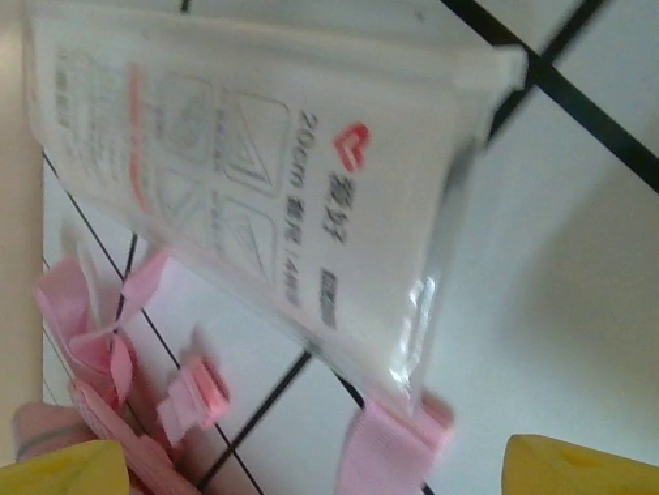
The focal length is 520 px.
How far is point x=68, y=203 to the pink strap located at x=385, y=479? About 9.1in apart.
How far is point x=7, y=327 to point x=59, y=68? About 11.0in apart.
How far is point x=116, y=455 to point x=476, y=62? About 3.9in apart.
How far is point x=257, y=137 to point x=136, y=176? About 2.8in apart.
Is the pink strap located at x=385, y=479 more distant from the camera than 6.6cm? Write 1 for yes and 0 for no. 1
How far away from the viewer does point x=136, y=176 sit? Roughly 7.5in from the viewpoint.
